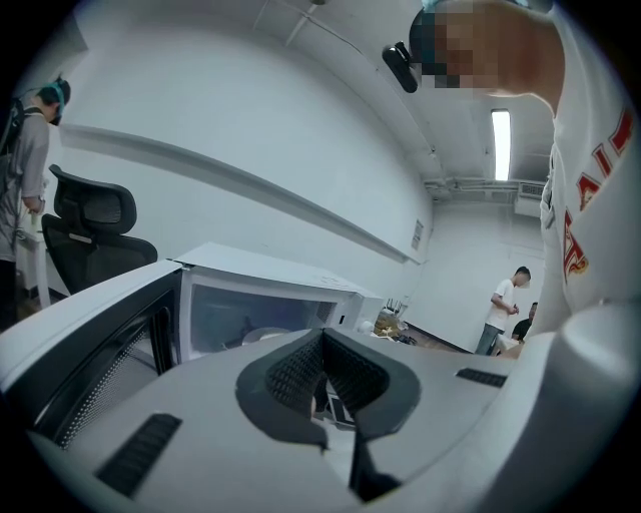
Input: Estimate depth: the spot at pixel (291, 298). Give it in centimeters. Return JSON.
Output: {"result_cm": 27}
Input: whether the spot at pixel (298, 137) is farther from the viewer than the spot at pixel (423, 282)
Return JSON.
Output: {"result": false}
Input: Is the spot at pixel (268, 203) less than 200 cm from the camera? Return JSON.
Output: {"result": true}
